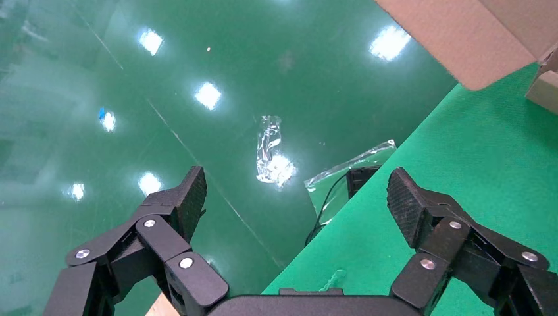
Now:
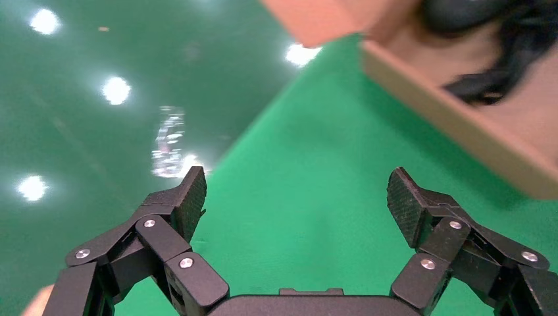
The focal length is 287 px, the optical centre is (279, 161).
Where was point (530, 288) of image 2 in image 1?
on the gripper
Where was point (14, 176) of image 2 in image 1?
hidden
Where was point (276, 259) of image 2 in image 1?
hidden
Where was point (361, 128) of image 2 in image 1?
[521, 165]
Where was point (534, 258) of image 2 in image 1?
on the gripper
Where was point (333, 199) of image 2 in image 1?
hidden
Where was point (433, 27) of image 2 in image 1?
out of view
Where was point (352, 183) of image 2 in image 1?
[511, 226]
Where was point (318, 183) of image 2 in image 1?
hidden
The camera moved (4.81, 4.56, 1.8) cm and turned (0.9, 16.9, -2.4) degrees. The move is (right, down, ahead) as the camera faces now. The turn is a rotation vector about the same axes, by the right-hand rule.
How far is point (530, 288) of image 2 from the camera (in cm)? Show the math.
Same point in image 1: it moves with the camera, so can't triangulate
Depth ≈ 7.9 cm
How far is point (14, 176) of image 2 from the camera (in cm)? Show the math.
Same point in image 1: hidden, so can't triangulate
Depth ≈ 39.0 cm
